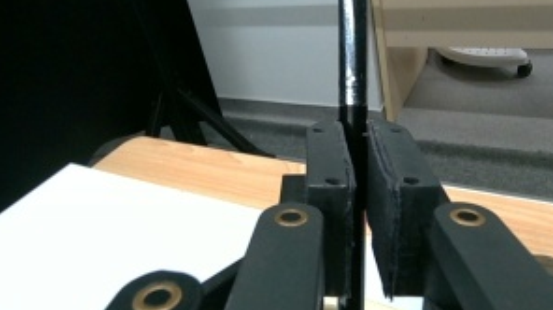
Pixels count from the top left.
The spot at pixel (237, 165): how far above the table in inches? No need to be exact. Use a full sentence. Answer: Relative to the table, the height of the spot at pixel (237, 165) is 0 inches.
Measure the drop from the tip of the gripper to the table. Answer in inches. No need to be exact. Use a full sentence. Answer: The tool tip's height over the table is 8 inches.
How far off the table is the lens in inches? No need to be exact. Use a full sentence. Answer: The camera is 10 inches above the table.
